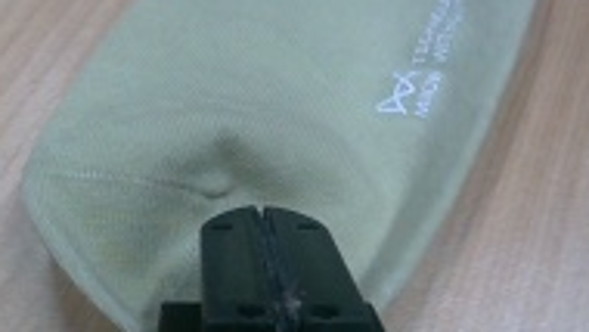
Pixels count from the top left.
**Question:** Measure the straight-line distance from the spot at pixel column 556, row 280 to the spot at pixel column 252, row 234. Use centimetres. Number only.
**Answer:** 6.0

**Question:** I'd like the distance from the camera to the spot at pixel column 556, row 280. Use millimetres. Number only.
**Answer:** 122

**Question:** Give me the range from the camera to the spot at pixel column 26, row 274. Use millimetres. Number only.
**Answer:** 106

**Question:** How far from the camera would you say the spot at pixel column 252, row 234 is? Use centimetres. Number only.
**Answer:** 9.1

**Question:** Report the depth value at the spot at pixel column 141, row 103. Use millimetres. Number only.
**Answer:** 117

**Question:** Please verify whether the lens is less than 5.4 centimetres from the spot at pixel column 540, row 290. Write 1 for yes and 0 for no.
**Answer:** 0

